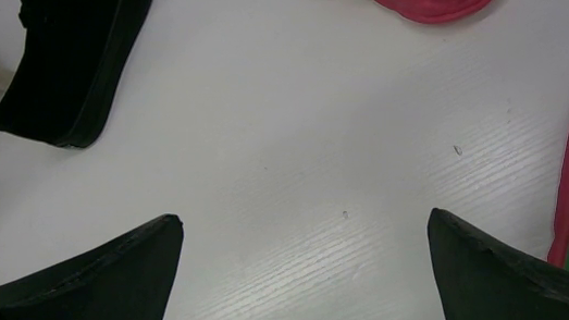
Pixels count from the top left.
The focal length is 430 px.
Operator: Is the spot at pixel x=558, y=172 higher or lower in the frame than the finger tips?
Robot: Higher
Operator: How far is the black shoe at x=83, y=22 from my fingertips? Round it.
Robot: About 34 centimeters
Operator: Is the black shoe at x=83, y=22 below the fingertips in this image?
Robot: No
